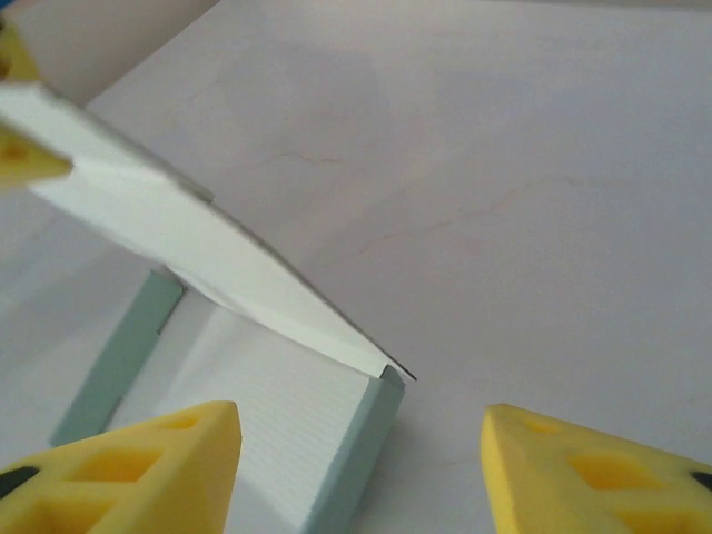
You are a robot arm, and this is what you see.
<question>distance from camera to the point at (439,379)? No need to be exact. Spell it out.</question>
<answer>two hundred sixty-three millimetres</answer>
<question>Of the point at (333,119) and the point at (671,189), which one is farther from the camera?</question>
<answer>the point at (333,119)</answer>
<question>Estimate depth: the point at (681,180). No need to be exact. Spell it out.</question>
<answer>two hundred ninety-four millimetres</answer>
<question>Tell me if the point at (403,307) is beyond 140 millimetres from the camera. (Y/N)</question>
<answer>Y</answer>
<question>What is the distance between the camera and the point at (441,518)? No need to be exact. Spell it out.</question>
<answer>two hundred twenty-one millimetres</answer>
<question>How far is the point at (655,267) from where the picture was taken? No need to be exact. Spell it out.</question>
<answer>two hundred sixty-five millimetres</answer>
